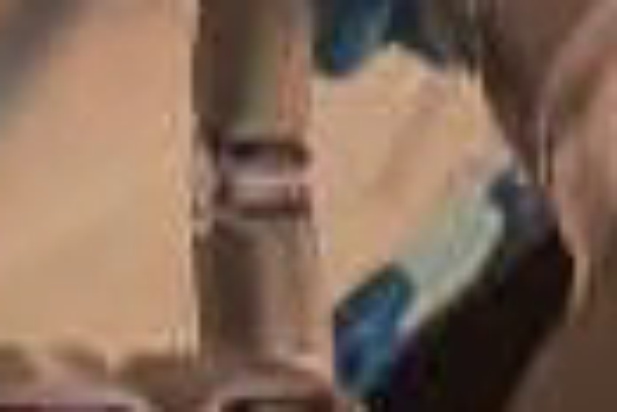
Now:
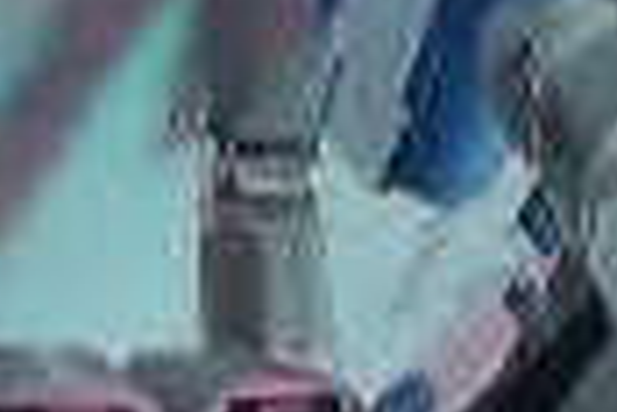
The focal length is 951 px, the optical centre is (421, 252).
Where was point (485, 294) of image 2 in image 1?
[470, 182]
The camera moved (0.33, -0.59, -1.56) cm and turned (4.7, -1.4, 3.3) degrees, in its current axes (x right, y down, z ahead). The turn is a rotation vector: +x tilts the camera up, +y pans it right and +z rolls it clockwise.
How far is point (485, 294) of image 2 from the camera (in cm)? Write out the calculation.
In image 1: (470, 182)
Lens distortion: too large to triangulate
Estimated depth ≈ 37.3 cm
